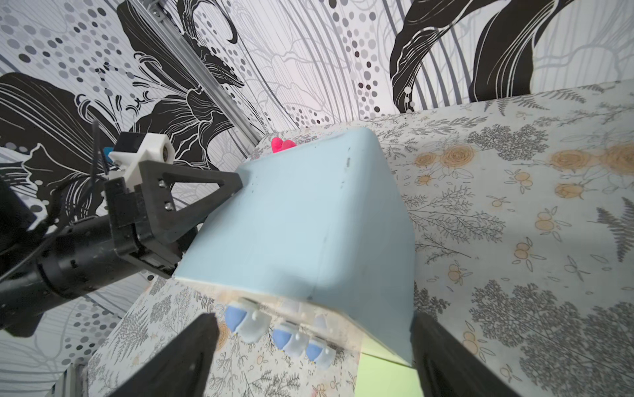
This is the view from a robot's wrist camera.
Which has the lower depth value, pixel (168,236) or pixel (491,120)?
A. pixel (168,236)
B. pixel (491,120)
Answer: A.
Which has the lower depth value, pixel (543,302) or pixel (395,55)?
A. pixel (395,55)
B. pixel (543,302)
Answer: B.
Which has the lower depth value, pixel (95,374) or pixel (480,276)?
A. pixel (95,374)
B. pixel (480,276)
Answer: B.
